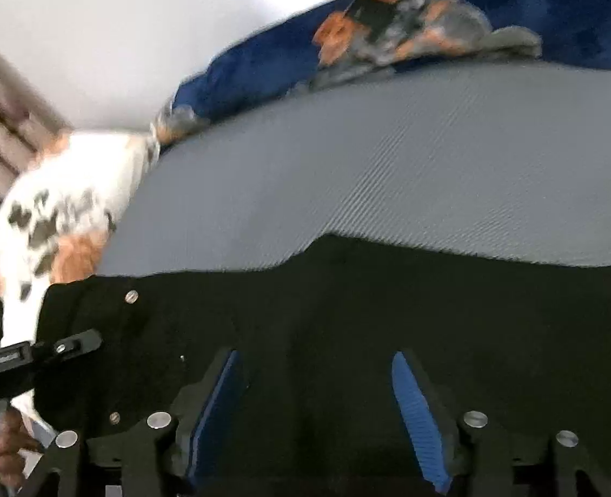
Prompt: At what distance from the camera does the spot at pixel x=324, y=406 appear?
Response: 20.4 cm or so.

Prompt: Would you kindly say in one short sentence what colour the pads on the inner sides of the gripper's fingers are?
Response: The pads on the gripper's fingers are blue.

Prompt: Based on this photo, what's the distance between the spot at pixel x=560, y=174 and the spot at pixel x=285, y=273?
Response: Looks like 25.7 cm.

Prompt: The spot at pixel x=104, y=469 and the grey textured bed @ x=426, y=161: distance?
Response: Just about 31.6 cm.

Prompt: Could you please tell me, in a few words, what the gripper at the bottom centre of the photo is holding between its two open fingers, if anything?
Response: Nothing, its fingers are open

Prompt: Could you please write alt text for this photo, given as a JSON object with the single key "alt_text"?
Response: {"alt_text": "An open gripper with blue pads in front of dark fabric spread on a grey textured surface, with floral fabrics behind."}

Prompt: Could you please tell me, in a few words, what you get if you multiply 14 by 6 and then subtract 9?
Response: Seventy-five

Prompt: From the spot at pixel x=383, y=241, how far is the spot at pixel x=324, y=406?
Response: About 13.6 cm, straight-line.

